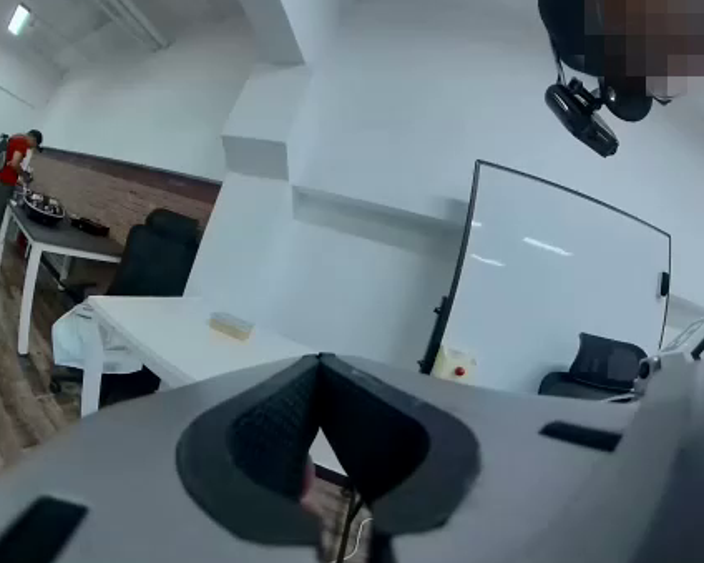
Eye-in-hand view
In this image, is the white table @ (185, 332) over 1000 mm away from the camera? No
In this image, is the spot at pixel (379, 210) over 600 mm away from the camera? Yes
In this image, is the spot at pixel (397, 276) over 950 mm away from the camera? Yes
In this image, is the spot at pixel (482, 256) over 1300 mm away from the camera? No
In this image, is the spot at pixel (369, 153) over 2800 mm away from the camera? No
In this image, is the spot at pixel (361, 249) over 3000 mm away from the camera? No
